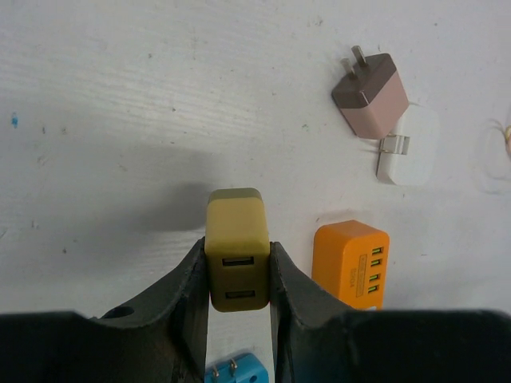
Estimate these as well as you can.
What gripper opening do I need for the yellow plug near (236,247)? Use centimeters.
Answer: 2.5 centimeters.
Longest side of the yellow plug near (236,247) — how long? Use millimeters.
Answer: 55 millimeters.
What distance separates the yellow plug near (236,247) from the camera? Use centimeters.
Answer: 12.0 centimeters.
